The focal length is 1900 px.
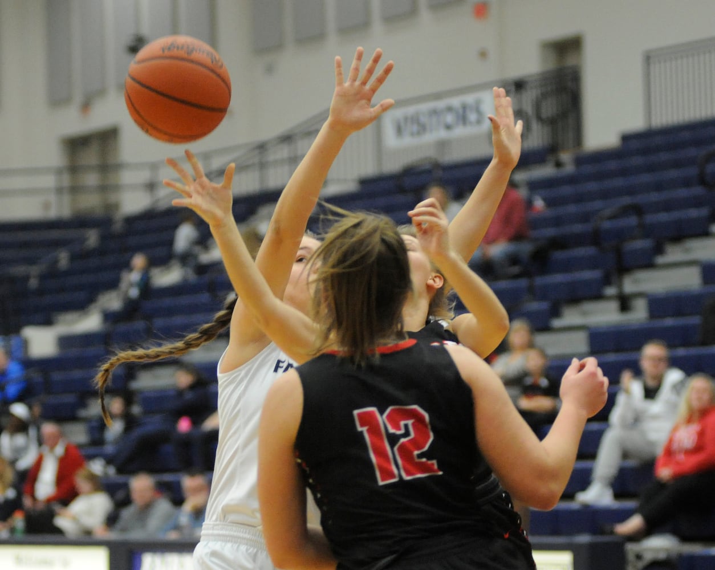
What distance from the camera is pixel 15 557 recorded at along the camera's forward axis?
12215mm

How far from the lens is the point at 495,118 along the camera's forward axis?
504 cm

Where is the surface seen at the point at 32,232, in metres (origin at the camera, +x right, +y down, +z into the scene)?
(-5.79, -0.93, 33.92)

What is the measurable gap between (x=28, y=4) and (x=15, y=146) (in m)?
3.02

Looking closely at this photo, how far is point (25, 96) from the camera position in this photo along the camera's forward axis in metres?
38.3

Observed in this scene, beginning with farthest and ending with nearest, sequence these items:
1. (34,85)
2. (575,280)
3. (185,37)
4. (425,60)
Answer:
(34,85), (425,60), (575,280), (185,37)

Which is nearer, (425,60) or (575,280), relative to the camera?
(575,280)

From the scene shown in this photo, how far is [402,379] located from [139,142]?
3270cm

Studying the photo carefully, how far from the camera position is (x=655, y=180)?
1961cm

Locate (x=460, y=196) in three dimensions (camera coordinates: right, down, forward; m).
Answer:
(1.25, -1.06, 22.93)

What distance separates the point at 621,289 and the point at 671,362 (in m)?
2.77

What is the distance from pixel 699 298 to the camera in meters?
15.8

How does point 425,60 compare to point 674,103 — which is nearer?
point 674,103

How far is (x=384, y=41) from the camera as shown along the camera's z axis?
31238 millimetres

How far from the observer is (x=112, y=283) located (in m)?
28.7

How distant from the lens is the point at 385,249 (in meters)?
3.61

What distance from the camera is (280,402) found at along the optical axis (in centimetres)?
355

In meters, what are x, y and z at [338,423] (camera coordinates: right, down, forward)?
(-0.03, 0.26, 3.51)

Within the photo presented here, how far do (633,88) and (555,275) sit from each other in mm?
8280

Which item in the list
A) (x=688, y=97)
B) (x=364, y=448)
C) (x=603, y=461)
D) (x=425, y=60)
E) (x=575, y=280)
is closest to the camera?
(x=364, y=448)

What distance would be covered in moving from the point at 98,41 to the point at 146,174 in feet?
10.8

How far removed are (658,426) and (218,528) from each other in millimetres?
8383

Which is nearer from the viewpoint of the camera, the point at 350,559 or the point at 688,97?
the point at 350,559
